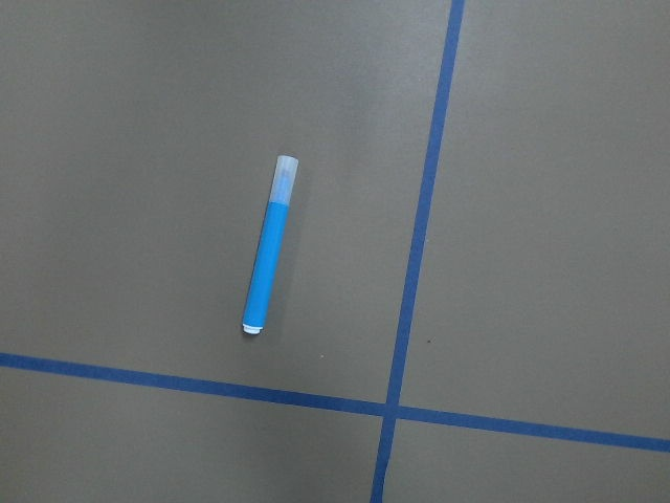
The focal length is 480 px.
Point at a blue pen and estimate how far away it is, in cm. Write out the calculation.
Pixel: (287, 165)
Edges: (251, 334), (289, 156)
Size in the image = sqrt((289 - 251)^2 + (334 - 156)^2) = 182 px
Real size ≈ 13.3 cm
Distance = focal length * real size / size in the image = 480 * 13.3 / 182 = 35.1 cm
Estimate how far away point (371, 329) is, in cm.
37.1
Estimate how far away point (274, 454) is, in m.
0.37
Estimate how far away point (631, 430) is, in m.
0.38
